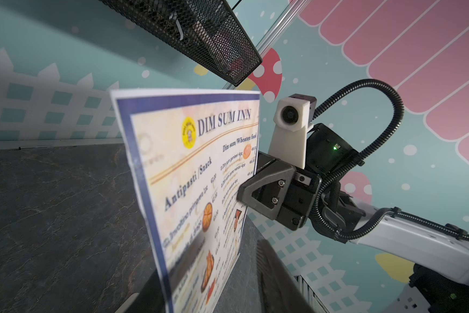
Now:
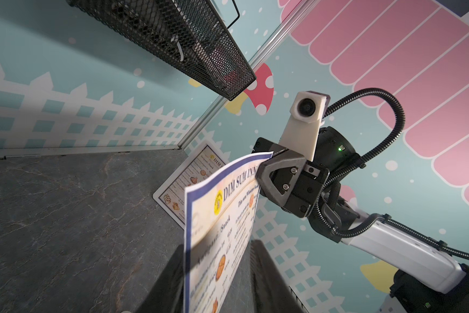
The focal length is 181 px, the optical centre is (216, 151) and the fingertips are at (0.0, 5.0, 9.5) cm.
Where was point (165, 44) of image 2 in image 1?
[164, 22]
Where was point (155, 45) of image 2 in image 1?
[153, 24]
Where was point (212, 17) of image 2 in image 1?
out of view
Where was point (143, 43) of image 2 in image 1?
[141, 21]
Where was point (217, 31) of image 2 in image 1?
[221, 13]
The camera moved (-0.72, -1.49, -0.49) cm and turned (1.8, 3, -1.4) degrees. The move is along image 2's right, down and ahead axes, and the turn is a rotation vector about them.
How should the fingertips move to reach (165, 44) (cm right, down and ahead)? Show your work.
Same point in image 1: (164, 22)
Lens distortion: small, but non-square pixels can throw off triangulation
Estimated depth ≈ 21.4 cm
Right of the camera ≈ -6.1 cm
Down from the camera ≈ -11.9 cm
From the fingertips = (right, down, depth) - fingertips = (-6.1, -11.9, 21.4) - (0.0, 5.0, 9.5) = (-6.1, -16.9, 11.9) cm
Between the fingers? no
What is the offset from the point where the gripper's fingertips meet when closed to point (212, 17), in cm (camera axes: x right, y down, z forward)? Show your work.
Same point in image 1: out of view, so can't triangulate
Estimated depth ≈ 22.0 cm
Right of the camera ≈ -0.5 cm
Down from the camera ≈ -15.2 cm
From the fingertips = (right, down, depth) - fingertips = (-0.5, -15.2, 22.0) - (0.0, 5.0, 9.5) = (-0.5, -20.2, 12.5) cm
Between the fingers? no
